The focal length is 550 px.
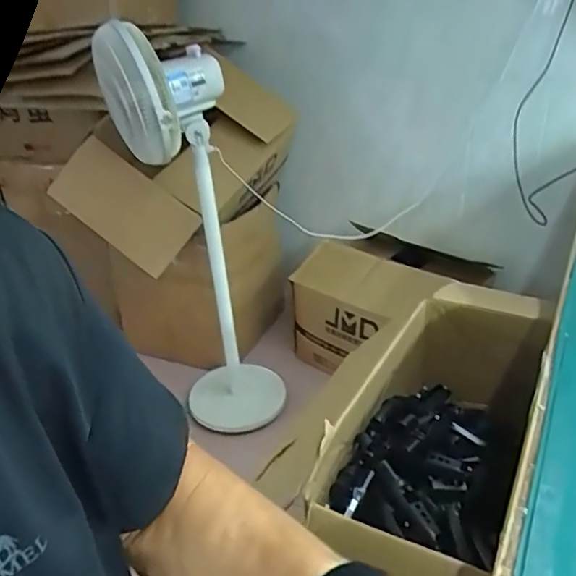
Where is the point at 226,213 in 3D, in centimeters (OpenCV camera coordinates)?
(-17.8, -21.6, 159.1)

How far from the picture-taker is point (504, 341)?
930 millimetres

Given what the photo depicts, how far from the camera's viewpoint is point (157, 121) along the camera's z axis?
110.4 centimetres

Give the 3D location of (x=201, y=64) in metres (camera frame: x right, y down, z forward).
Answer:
(-0.188, -0.485, 1.200)

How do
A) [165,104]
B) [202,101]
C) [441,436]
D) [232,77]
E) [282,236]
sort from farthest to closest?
[282,236] → [232,77] → [202,101] → [165,104] → [441,436]

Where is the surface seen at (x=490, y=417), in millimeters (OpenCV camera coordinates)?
(374, 239, 1022)

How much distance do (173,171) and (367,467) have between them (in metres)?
0.945

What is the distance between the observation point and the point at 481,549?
65.8cm

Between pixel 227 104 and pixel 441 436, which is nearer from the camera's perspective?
pixel 441 436

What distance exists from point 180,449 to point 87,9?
5.603 ft

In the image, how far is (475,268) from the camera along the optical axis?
165.0 centimetres

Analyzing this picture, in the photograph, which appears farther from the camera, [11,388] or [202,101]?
[202,101]

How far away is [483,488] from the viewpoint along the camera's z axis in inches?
29.04

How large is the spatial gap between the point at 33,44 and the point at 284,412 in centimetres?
123.5

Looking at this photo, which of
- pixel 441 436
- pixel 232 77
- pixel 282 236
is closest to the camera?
pixel 441 436

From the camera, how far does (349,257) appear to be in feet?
5.700

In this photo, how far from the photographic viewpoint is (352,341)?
159.1 cm

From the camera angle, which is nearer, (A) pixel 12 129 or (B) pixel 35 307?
(B) pixel 35 307

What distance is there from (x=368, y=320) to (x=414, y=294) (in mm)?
176

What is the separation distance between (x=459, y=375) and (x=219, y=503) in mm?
750

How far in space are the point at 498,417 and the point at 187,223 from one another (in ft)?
2.953

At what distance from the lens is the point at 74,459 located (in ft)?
0.893

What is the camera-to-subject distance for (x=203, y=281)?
1.655m
